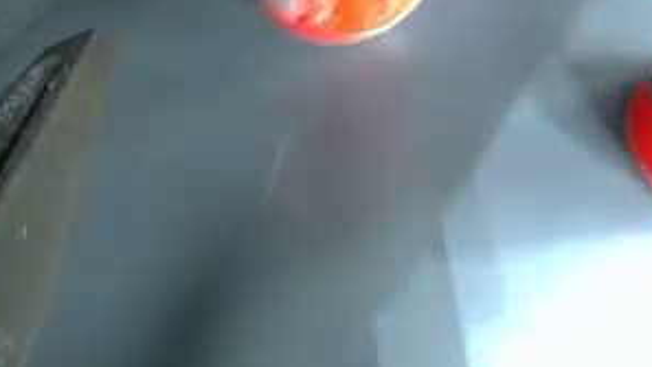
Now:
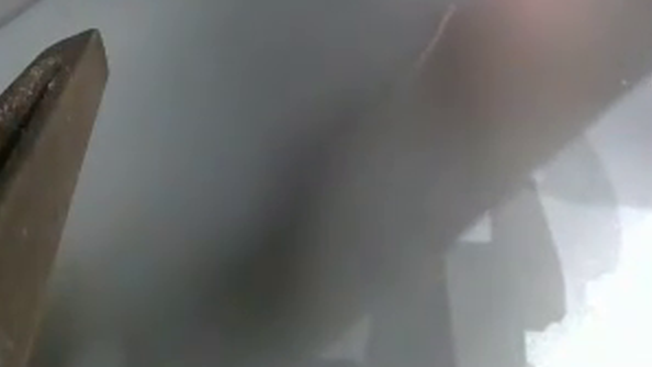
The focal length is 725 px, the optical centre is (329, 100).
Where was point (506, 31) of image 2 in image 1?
[345, 143]
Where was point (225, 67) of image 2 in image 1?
[68, 248]
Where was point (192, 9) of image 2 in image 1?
hidden
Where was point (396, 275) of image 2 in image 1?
out of view
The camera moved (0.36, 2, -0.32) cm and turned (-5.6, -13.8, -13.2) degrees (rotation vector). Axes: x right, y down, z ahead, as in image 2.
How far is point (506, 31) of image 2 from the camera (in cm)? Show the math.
In image 1: (345, 143)
Lens distortion: small
With the camera's turn undone = (345, 143) rotated by (5.6, 13.8, 13.2) degrees = (520, 96)
Shift in y = 96 - 31 = 65 px
Pixels from centre = 96 - 100 = -4 px
Depth = (focal length * move down - pixels from centre * move ahead) / shift = (725 * 2 - (-4) * (-0.32)) / 65 = (1450 - 1.28) / 65 = 1448.72 / 65 = 22.3 cm
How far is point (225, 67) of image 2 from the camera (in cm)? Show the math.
In image 1: (68, 248)
Lens distortion: small
With the camera's turn undone = (68, 248) rotated by (5.6, 13.8, 13.2) degrees = (237, 130)
Shift in y = 130 - 67 = 63 px
Pixels from centre = 130 - 100 = 30 px
Depth = (focal length * move down - pixels from centre * move ahead) / shift = (725 * 2 - 30 * (-0.32)) / 63 = (1450 - (-9.6)) / 63 = 1459.6 / 63 = 23.2 cm
